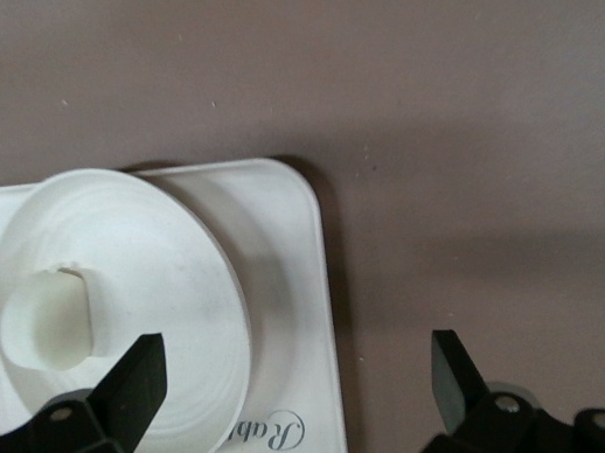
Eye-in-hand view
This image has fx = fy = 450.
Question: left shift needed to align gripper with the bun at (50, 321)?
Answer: Yes

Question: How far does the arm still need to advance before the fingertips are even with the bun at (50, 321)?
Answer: Around 94 millimetres

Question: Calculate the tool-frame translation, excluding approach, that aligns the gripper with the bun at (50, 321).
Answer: Left 150 millimetres, then down 37 millimetres

